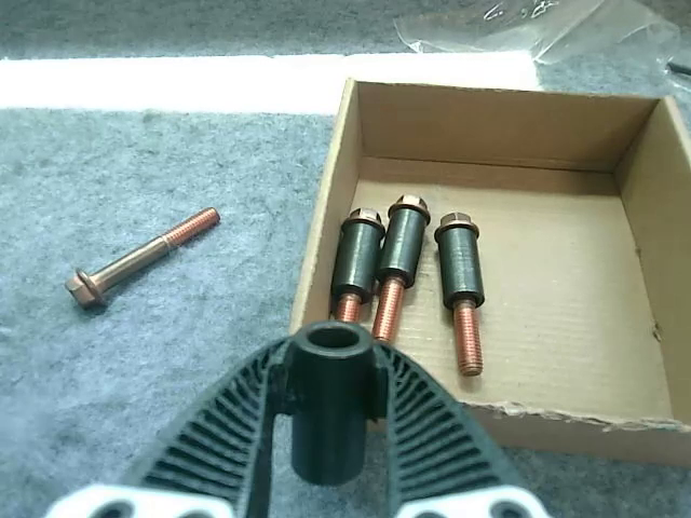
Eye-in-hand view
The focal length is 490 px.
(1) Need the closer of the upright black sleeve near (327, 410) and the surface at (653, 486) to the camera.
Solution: That would be the upright black sleeve near (327, 410).
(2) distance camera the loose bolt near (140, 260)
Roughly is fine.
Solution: The camera is 229 mm from the loose bolt near (140, 260).
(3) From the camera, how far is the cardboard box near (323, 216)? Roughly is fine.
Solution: It's 186 mm away.
